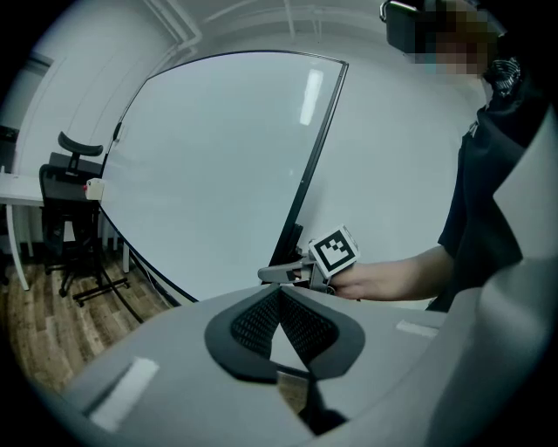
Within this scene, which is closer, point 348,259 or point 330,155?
point 348,259

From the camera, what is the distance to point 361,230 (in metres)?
0.692

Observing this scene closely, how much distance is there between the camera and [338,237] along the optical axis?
19.3cm

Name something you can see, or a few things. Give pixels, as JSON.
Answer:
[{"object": "wood floor", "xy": [52, 340]}]

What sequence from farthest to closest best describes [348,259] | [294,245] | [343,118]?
[343,118] → [294,245] → [348,259]

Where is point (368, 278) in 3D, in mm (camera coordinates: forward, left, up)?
(184, -148, -92)

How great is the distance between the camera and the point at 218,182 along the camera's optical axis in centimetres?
31.6

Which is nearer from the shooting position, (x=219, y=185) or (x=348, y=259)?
(x=348, y=259)

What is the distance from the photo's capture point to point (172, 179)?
0.330 metres

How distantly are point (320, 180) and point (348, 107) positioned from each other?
1.954 feet

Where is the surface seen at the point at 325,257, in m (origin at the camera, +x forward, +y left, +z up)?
(0.193, -0.072, -0.052)

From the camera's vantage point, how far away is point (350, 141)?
665 millimetres

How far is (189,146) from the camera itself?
322mm

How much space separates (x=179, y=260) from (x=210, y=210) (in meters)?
0.197

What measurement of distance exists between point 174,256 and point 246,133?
420 millimetres

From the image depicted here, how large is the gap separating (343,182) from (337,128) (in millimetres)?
346

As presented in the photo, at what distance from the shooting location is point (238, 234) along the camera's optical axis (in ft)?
1.037

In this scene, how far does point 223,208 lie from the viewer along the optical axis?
12.46 inches
